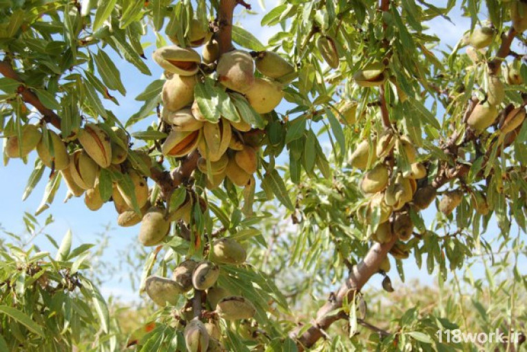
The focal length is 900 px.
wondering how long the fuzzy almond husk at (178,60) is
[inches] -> 1.6 in
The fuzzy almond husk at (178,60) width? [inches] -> 0.9 in
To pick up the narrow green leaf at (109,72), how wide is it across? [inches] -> 0.7 in
